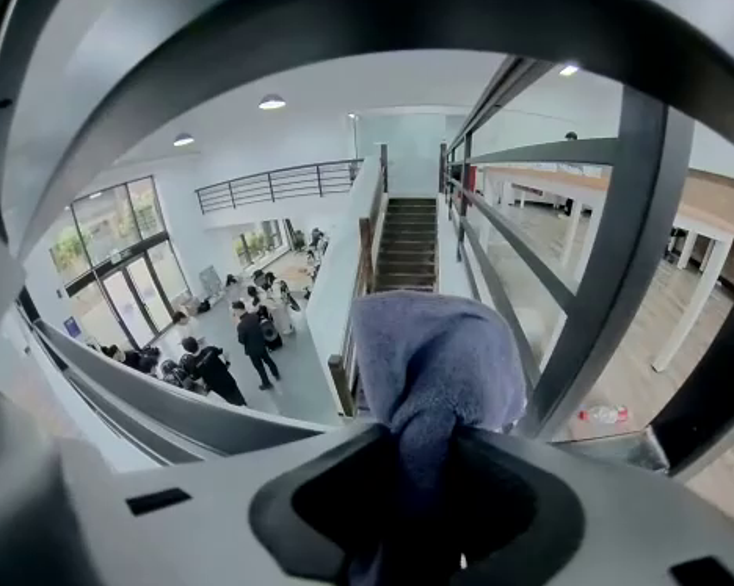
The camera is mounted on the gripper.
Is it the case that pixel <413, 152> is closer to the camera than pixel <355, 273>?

No

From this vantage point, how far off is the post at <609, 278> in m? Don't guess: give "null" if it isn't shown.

0.15 m

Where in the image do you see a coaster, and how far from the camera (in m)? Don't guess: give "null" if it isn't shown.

null

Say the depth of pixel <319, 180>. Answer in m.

6.10 m

